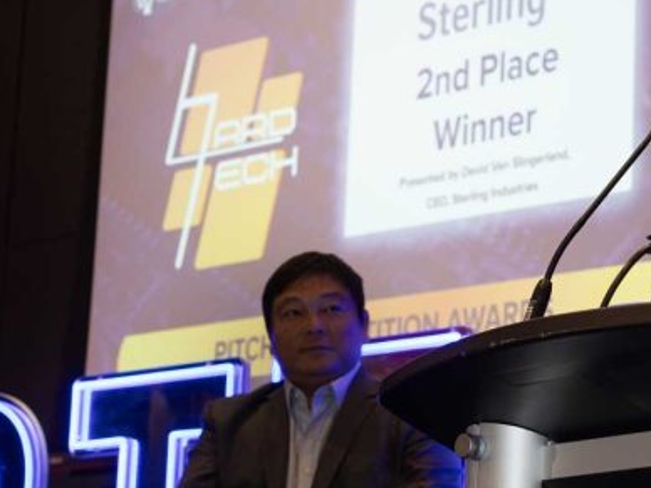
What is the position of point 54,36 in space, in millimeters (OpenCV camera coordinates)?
(-823, -633, 6179)

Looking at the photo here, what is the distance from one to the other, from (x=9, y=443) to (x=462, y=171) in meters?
1.43

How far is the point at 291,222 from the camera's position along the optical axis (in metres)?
5.10

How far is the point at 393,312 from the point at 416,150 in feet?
1.33

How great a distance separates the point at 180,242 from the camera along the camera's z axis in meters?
5.37

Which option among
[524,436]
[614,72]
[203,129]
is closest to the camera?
[524,436]

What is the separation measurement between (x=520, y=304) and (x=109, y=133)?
63.9 inches

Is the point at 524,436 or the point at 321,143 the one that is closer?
the point at 524,436

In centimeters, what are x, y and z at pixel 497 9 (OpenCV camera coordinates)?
(41, -57, 478)

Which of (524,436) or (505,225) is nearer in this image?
(524,436)

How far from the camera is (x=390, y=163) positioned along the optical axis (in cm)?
492

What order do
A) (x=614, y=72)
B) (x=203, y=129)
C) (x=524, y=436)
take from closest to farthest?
1. (x=524, y=436)
2. (x=614, y=72)
3. (x=203, y=129)

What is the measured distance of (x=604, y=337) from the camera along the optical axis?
1466 mm

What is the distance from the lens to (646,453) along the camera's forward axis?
1.58m

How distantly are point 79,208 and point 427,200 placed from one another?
1.48m

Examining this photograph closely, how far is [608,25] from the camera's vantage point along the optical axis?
4.51 m

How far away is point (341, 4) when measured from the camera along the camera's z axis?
518 cm

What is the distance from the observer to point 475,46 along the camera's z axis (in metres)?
4.80

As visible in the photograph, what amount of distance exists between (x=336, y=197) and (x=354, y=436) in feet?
5.12

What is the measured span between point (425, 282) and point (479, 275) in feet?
0.55

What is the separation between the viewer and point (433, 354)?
160cm

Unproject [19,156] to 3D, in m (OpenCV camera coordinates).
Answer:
(-0.93, -0.26, 6.15)
